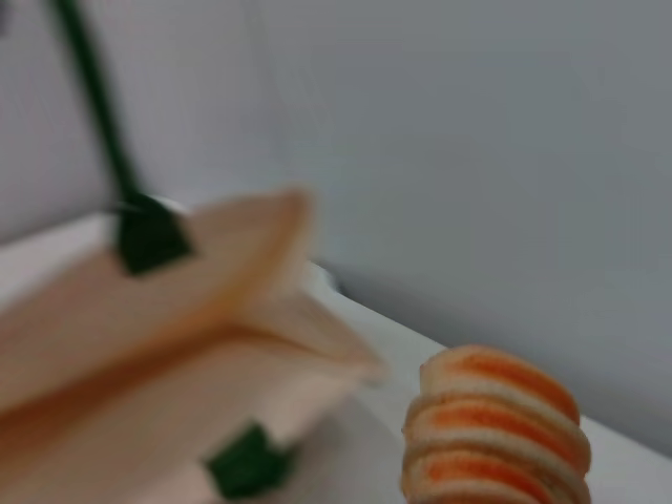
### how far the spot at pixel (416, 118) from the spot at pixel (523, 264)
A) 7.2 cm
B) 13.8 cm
B

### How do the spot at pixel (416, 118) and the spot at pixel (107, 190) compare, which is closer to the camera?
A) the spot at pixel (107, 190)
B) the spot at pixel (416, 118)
B

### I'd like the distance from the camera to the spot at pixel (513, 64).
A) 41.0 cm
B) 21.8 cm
A

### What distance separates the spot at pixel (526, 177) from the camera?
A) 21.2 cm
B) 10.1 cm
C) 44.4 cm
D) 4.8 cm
C

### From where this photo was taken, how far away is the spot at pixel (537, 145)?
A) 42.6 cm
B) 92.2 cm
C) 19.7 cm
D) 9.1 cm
A

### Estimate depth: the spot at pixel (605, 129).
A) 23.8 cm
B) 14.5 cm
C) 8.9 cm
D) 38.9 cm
D

